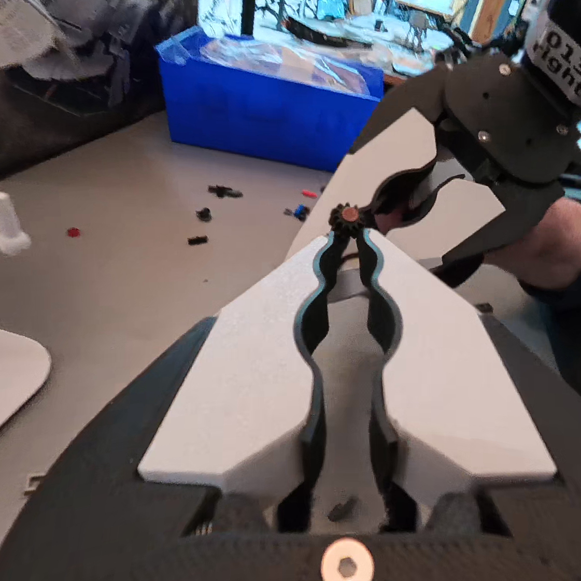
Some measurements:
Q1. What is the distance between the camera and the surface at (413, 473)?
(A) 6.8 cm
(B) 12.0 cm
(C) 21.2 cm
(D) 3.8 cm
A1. (A)

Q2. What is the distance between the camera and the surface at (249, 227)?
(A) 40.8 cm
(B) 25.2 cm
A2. (A)

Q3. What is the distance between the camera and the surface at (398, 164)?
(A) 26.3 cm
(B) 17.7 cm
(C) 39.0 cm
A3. (B)

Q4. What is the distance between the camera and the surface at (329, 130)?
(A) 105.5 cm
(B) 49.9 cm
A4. (B)

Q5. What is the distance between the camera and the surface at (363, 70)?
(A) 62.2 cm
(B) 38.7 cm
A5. (A)

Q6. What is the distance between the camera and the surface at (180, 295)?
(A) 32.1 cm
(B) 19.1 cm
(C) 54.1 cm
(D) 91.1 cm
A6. (A)

